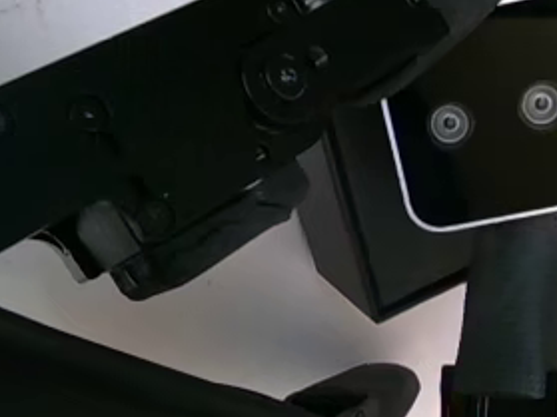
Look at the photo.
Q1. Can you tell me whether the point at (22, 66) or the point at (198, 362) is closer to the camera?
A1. point at (22, 66)

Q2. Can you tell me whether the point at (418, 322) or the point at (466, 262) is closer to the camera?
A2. point at (466, 262)

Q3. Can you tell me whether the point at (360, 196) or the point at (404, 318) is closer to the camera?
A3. point at (360, 196)

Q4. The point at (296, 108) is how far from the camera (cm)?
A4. 9.1

